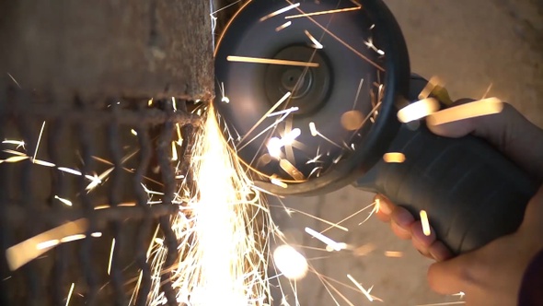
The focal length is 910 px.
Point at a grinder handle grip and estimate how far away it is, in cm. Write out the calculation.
Location: (456, 187)
Edges: (380, 161), (522, 213)
Size in the image = sqrt((522 - 380)^2 + (213 - 161)^2) = 151 px
Real size ≈ 10.5 cm
Depth = focal length * real size / size in the image = 910 * 10.5 / 151 = 63.3 cm
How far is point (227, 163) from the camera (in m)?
0.717
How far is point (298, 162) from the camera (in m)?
0.640
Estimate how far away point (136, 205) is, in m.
0.573
